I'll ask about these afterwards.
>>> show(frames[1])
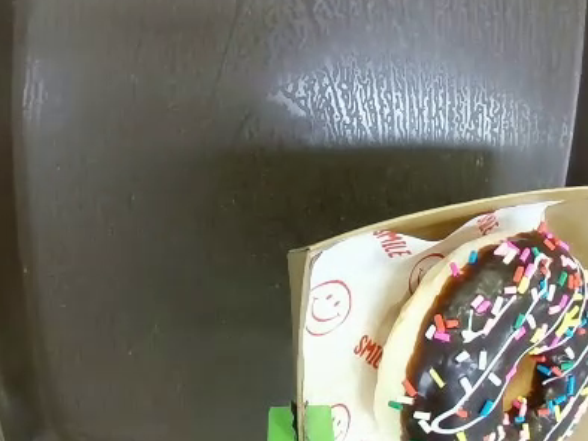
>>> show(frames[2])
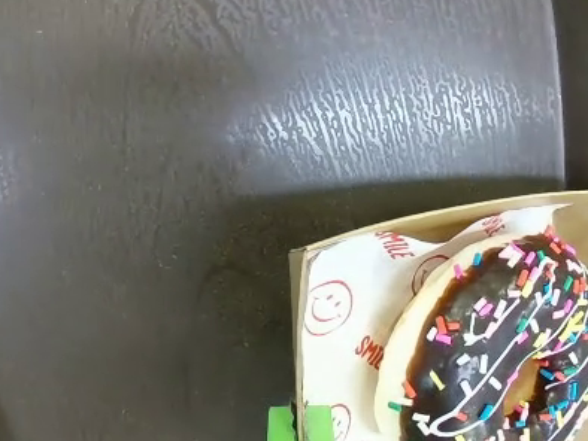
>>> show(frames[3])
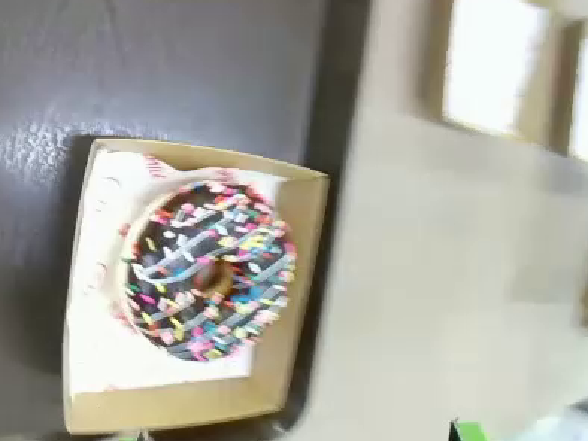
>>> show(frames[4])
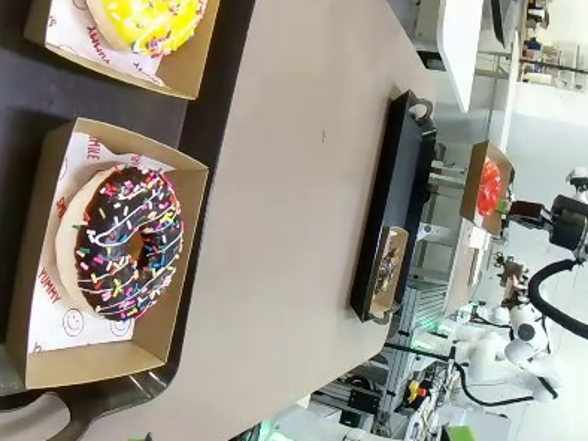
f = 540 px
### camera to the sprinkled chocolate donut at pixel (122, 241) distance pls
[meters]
0.290

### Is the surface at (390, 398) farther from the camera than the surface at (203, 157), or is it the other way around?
surface at (390, 398)

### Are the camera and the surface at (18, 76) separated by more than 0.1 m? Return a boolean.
true

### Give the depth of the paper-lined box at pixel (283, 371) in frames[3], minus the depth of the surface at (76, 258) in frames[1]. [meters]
0.086

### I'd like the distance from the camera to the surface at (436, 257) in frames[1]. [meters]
0.156

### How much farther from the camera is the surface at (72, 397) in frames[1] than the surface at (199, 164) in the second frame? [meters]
0.066

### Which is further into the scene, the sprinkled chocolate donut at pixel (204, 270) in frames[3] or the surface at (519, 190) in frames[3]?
surface at (519, 190) in frames[3]

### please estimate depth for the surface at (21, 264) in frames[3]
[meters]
0.248

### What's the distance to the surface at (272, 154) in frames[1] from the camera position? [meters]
0.222

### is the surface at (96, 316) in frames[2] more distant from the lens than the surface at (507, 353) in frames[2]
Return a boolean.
true

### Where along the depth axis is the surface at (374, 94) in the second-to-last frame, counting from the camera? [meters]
0.356

